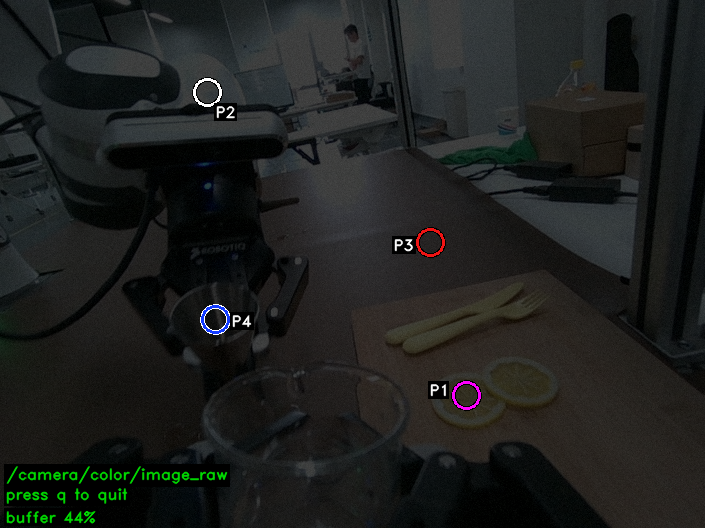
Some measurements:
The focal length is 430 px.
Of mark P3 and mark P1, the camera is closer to mark P1.
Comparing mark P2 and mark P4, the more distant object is mark P2.
